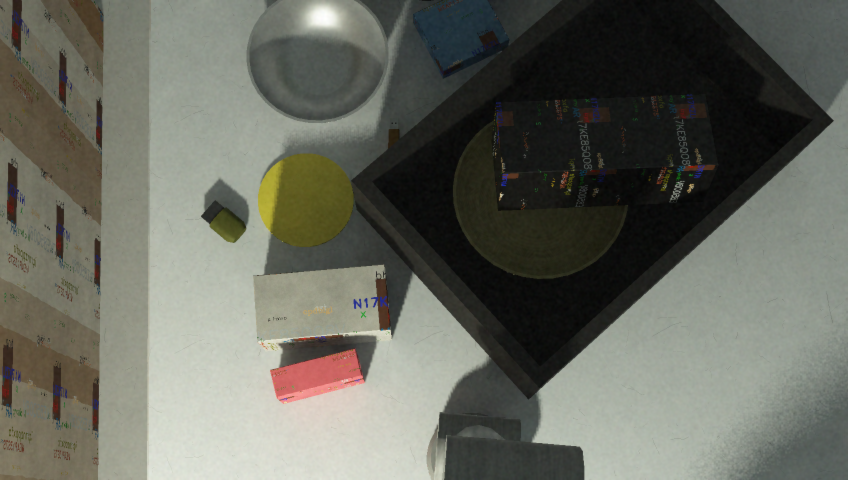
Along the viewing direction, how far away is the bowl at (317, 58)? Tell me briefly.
About 1.40 m.

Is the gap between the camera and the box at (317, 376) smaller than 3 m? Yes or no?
Yes.

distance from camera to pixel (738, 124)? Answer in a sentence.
Its depth is about 1.39 m.

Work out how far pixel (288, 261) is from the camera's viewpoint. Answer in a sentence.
The depth is 1.36 m.

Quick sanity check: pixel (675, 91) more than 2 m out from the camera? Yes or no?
No.

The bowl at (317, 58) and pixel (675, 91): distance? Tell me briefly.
Close to 0.38 m.

